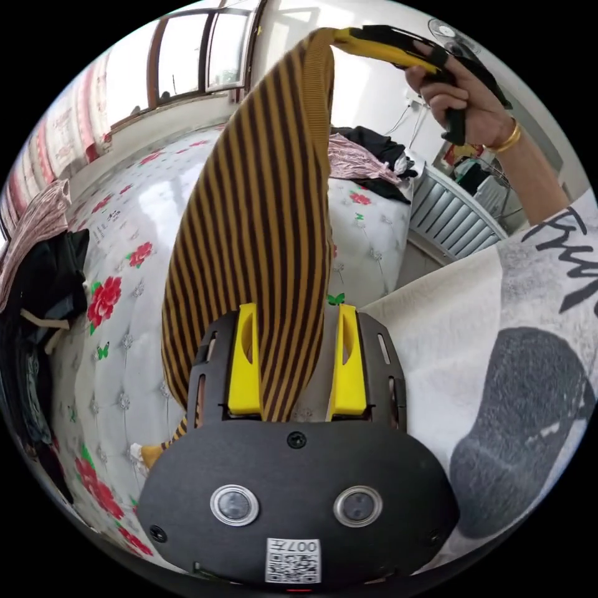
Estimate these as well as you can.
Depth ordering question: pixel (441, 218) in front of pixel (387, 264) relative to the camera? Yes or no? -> no
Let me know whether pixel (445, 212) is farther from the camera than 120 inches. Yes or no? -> no
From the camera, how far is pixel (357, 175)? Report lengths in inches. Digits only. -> 25.5
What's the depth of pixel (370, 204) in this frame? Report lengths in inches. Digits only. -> 22.2
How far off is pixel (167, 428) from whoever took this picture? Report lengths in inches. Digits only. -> 8.3
